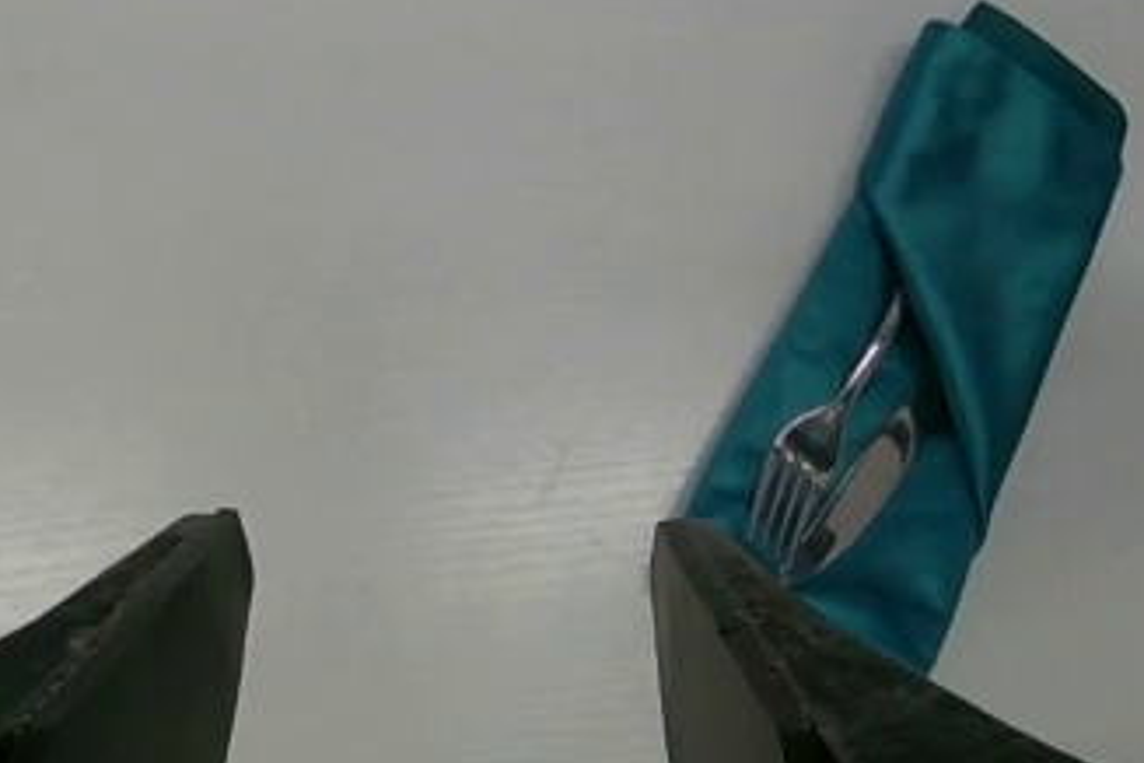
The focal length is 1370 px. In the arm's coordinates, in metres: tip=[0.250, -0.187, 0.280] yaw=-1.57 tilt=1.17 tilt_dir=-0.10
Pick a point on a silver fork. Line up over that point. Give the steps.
Silver fork: pixel (806, 456)
Going straight down, the gripper lands at: (272, 695)
Offset right in the image: about 0.169 m
Offset up in the image: about 0.076 m
Image right, in the arm's axes = (cos(yaw), sin(yaw)) = (cos(-1.57), sin(-1.57)) = (0.001, -1.000)
Image up, in the arm's axes = (-sin(yaw), cos(yaw)) = (1.000, 0.001)
Move = offset right * image right + offset up * image up = 0.169 * (0.001, -1.000) + 0.076 * (1.000, 0.001) = (0.076, -0.169) m
Target = tip + move = (0.250, -0.187) + (0.076, -0.169) = (0.326, -0.356) m
Distance to move = sqrt(0.076^2 + (-0.169)^2) = 0.185 m
Lined up to begin with (within 0.02 m)? 0.185 >= 0.02, so no
